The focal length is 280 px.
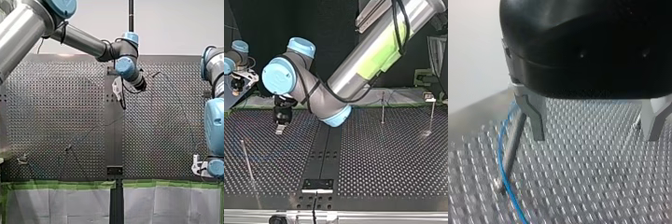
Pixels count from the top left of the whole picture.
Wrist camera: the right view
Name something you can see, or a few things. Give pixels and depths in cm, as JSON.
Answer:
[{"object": "thin post", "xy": [512, 150], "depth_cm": 29.4}]

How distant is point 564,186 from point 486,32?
1.141 metres

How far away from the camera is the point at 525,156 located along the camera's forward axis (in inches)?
14.96

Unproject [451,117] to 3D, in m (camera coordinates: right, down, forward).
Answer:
(-0.151, 0.009, 0.404)

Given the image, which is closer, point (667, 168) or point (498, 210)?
point (498, 210)

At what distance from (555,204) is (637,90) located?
256 mm

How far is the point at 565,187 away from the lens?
34.9 cm

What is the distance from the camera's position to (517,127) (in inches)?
11.11

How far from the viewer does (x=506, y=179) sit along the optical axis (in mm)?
307

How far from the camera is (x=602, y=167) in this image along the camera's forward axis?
410 mm

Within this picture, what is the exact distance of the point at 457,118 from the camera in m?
0.407

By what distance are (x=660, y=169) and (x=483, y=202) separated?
293 mm

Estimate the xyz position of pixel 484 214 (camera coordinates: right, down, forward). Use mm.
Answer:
(-74, 101, 281)

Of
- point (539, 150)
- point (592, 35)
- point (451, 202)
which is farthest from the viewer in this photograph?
point (539, 150)

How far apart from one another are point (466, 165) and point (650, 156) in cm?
30.5

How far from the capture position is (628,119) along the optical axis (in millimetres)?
592

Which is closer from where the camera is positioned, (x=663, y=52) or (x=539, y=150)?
(x=663, y=52)

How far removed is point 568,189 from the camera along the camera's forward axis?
0.348 metres
